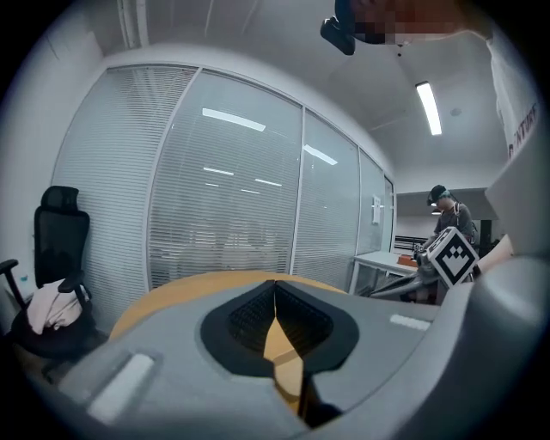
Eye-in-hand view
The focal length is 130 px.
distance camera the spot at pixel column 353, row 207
159 cm
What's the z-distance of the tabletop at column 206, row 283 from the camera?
61 cm
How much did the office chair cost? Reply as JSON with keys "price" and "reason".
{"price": null, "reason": "The photo doesn't show what the chair cost, so I can't tell."}
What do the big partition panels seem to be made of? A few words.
Glass, with blinds
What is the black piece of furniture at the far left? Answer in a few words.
An office chair with armrests
